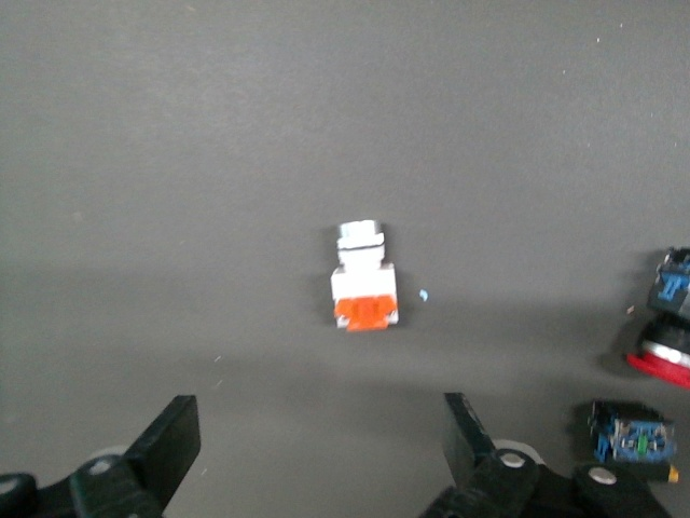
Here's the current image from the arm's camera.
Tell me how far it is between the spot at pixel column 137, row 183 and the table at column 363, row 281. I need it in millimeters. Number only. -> 161
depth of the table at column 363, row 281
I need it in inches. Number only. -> 9.6
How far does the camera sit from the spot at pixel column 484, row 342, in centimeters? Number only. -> 27.1
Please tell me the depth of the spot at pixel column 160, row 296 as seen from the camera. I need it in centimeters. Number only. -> 28.1
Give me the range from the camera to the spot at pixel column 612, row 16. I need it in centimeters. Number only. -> 23.8
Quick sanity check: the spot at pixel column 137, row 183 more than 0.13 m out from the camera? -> yes
